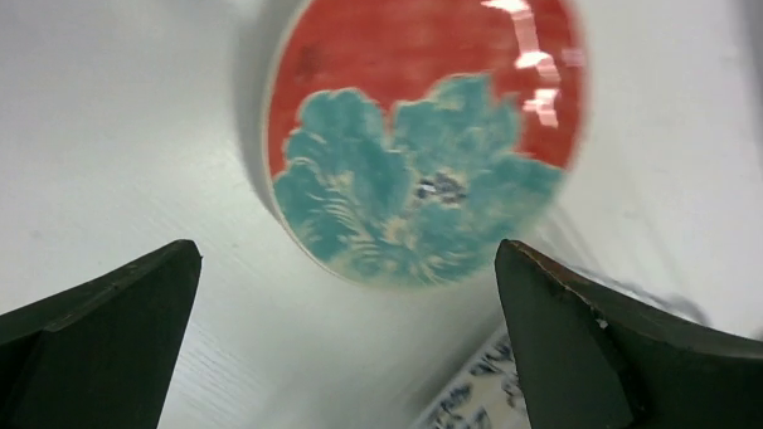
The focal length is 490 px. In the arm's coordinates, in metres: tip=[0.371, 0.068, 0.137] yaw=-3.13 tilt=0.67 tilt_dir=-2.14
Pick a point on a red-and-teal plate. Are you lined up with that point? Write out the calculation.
Red-and-teal plate: pixel (423, 108)
Going straight down, the gripper lands at: (251, 149)
Gap right in the image ~ 0.099 m
Gap up in the image ~ 0.018 m
Image right, in the arm's axes = (cos(yaw), sin(yaw)) = (cos(-3.13), sin(-3.13)) = (-1.000, -0.012)
Image up, in the arm's axes = (-sin(yaw), cos(yaw)) = (0.012, -1.000)
Move = gap right * image right + gap up * image up = 0.099 * (-1.000, -0.012) + 0.018 * (0.012, -1.000) = (-0.099, -0.019) m
Target = tip + move = (0.371, 0.068) + (-0.099, -0.019) = (0.272, 0.049) m
Distance to move = sqrt((-0.099)**2 + (-0.019)**2) = 0.101 m
Lined up (within 0.02 m)? 0.101 >= 0.02, so no
